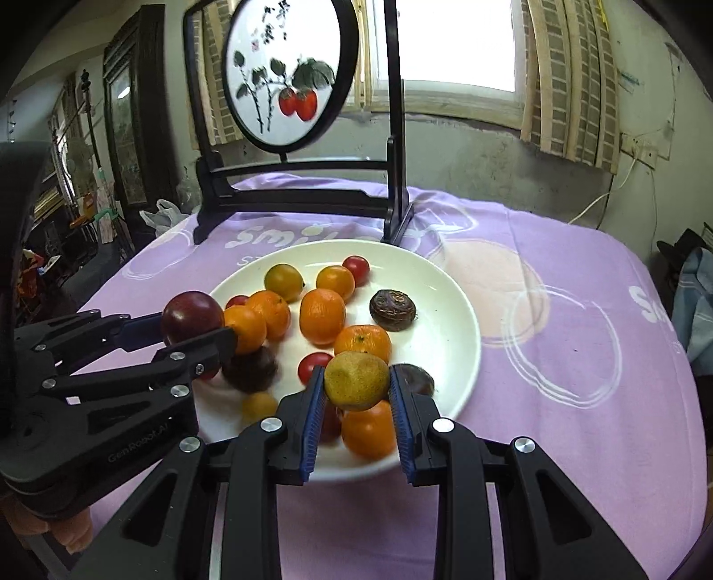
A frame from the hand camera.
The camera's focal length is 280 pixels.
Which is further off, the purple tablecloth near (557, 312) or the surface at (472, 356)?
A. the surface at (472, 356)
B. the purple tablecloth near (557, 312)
B.
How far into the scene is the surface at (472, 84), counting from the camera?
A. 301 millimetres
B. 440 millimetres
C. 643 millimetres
C.
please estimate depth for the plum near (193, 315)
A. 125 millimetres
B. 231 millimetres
A.
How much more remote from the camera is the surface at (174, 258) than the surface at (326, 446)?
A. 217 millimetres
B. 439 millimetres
A.
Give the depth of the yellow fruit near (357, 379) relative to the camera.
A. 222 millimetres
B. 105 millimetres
B.
